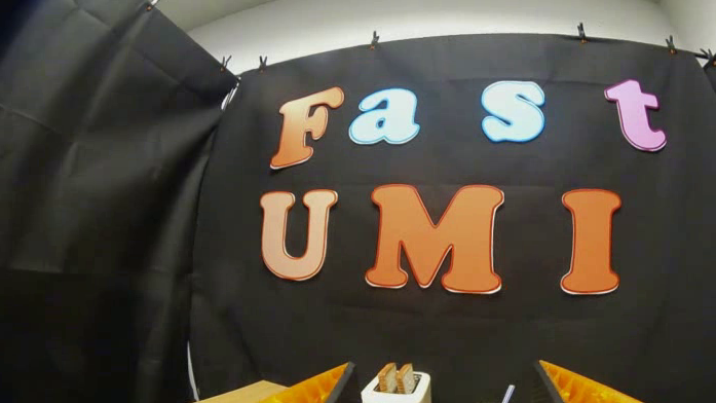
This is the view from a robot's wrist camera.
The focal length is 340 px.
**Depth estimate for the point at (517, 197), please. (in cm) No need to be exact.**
Approx. 75 cm.

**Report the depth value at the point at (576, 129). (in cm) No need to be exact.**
Approx. 75 cm.

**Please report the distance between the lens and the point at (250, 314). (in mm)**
Approx. 1021 mm.

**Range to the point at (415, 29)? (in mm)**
Approx. 1425 mm.

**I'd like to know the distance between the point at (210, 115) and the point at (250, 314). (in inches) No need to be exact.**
Approx. 40 in.

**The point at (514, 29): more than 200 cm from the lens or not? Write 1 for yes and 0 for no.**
0

